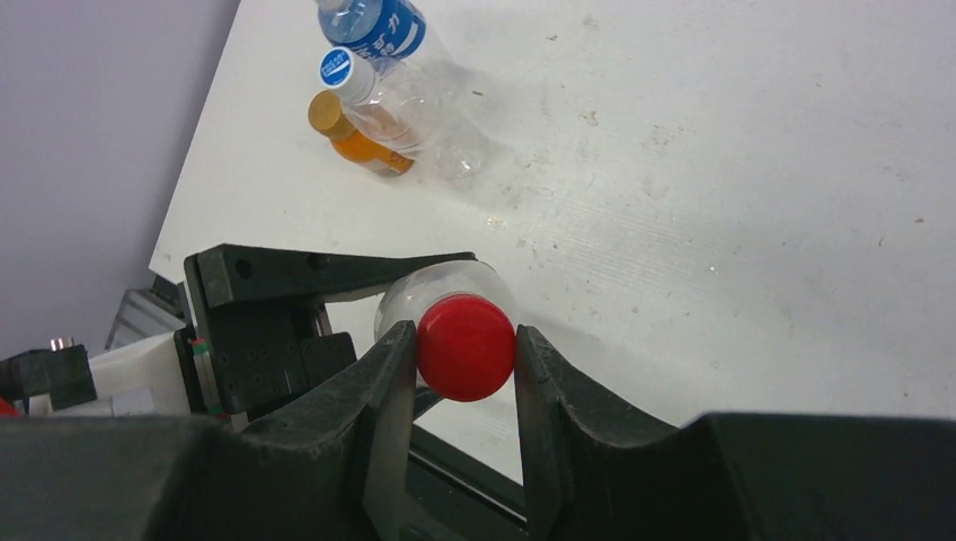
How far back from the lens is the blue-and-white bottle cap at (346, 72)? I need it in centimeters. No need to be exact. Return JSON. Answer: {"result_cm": 32}
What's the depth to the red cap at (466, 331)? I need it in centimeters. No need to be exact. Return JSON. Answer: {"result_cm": 14}
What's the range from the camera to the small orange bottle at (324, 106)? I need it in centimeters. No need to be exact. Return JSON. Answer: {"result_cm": 44}
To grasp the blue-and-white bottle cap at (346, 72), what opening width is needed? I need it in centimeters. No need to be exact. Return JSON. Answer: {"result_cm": 4}
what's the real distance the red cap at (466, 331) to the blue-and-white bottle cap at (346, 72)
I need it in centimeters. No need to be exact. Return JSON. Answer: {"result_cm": 25}
